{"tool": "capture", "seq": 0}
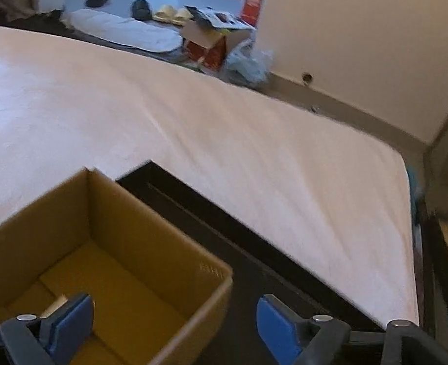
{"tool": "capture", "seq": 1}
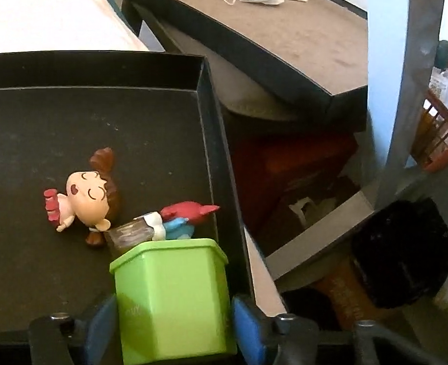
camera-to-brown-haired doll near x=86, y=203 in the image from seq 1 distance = 17.4 centimeters
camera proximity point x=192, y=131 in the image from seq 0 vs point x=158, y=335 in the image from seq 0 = point x=158, y=335 in the image from seq 0
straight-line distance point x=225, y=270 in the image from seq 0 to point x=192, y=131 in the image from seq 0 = 30.9 centimeters
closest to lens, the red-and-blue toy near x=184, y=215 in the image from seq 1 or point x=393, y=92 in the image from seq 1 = the red-and-blue toy near x=184, y=215 in the image from seq 1
